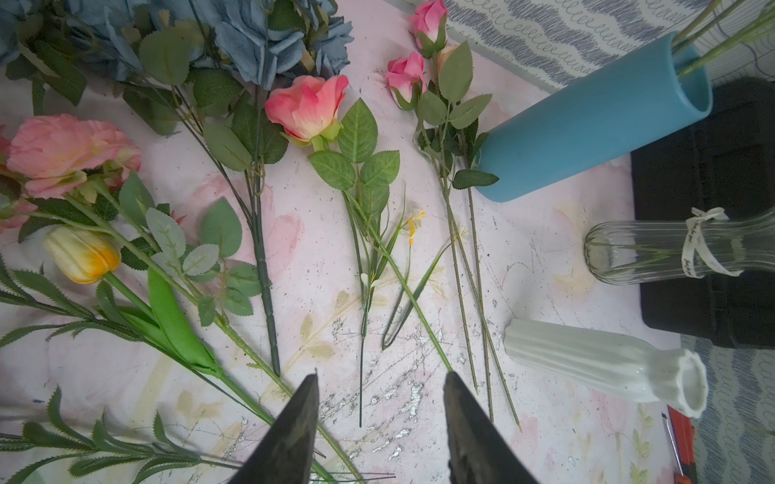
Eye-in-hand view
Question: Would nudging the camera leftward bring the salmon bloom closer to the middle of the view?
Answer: yes

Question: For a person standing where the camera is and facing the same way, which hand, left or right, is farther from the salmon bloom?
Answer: right

